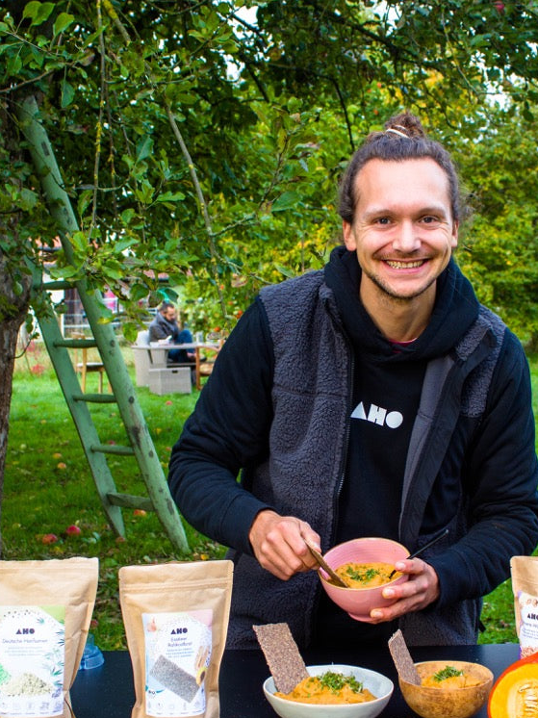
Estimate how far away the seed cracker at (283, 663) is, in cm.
178.3
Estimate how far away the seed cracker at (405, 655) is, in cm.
177.9
